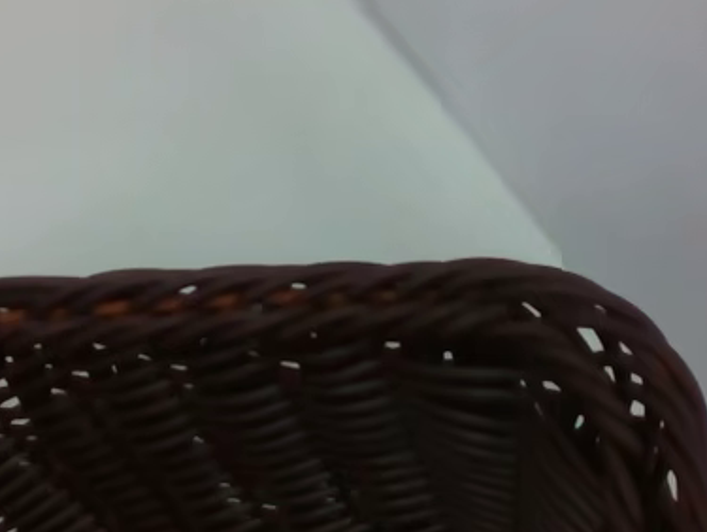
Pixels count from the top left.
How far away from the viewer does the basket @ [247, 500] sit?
30.6 centimeters.

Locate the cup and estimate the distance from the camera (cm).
I don't see the cup anywhere in the frame.

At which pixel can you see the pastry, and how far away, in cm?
No pastry in view, so I can't say.

